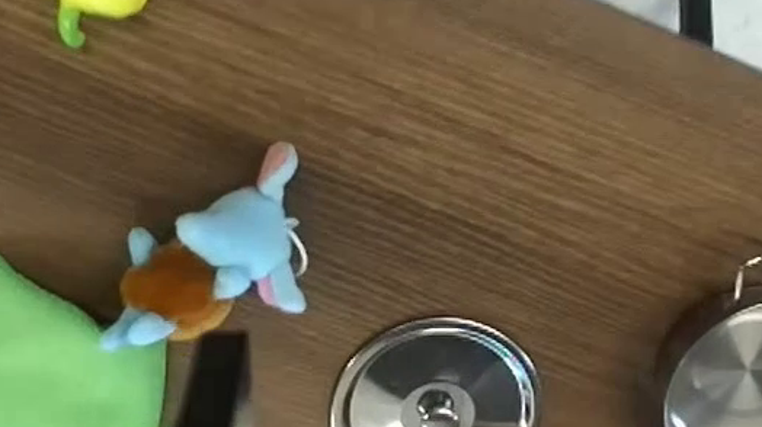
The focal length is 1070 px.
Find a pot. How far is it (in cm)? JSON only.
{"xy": [749, 347], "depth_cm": 48.6}
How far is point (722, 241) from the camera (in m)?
0.479
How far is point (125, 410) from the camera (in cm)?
45.4
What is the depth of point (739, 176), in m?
0.471
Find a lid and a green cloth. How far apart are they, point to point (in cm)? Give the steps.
Lid: pixel (439, 384), depth ≈ 49.2 cm
Green cloth: pixel (32, 395), depth ≈ 45.6 cm
Gap in the image plane ≈ 17.6 cm
Depth gap = 49.2 − 45.6 = 3.6 cm
Distance = √(gap in the image plane² + depth gap²) = √(17.6² + 3.6²) = 18.0 cm
